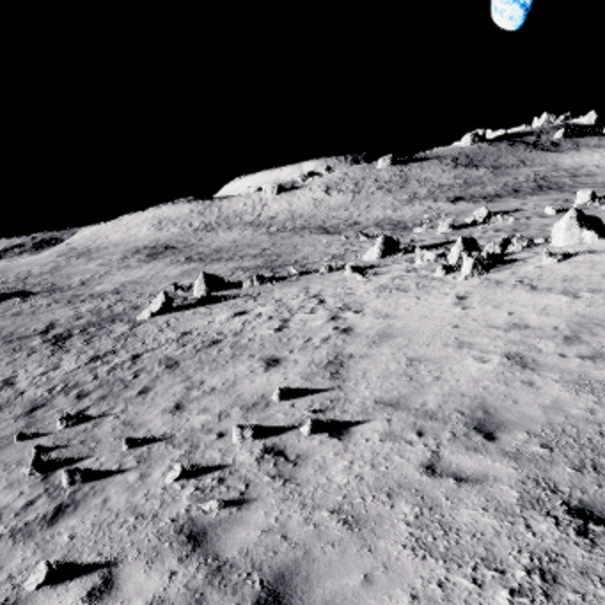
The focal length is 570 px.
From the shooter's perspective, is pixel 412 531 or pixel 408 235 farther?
pixel 408 235

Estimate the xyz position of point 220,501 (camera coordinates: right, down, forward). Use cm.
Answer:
(-103, 247, 681)

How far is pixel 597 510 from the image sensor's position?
18.7 feet

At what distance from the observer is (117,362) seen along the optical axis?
17.6m

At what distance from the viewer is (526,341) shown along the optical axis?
434 inches

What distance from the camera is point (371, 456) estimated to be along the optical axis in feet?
24.7

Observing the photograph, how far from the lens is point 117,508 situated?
7.27m

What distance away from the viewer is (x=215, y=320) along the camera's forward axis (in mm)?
22586

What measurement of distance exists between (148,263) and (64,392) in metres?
49.5

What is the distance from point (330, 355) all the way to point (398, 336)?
5.39ft

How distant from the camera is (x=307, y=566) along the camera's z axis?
5414 mm

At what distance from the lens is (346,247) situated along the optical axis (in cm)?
4578

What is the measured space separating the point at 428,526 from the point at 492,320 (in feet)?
25.9

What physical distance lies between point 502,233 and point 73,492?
31.3 m

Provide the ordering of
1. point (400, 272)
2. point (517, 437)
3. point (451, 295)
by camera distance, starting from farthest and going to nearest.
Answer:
point (400, 272) > point (451, 295) > point (517, 437)

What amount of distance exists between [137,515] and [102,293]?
3822 centimetres

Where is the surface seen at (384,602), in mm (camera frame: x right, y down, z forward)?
(663, 2553, 4815)

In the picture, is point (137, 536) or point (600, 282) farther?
point (600, 282)

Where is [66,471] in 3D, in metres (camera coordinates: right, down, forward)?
(-3.70, 2.65, 8.28)

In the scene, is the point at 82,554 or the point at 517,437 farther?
the point at 517,437

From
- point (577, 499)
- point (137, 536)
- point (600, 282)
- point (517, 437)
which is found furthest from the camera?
point (600, 282)

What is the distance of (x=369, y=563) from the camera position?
17.6 ft

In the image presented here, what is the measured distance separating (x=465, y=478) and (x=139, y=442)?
564 cm
